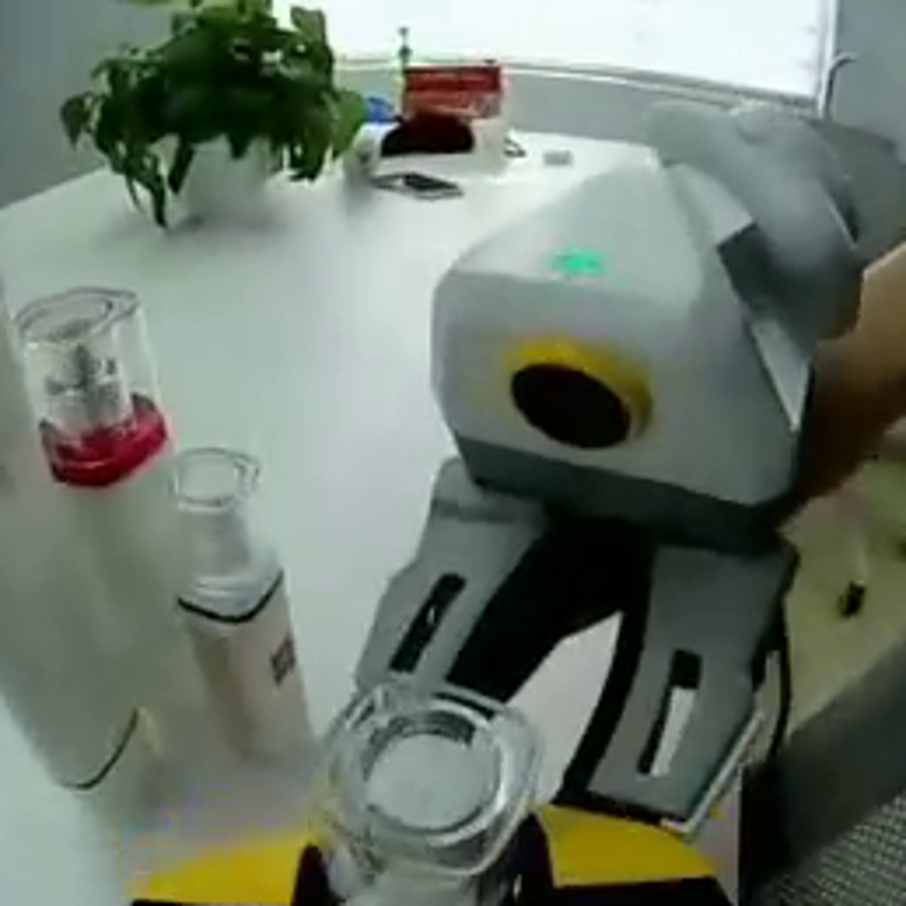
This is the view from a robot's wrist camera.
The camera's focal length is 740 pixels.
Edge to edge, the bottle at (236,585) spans 3 cm.
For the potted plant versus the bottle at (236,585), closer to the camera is the bottle.
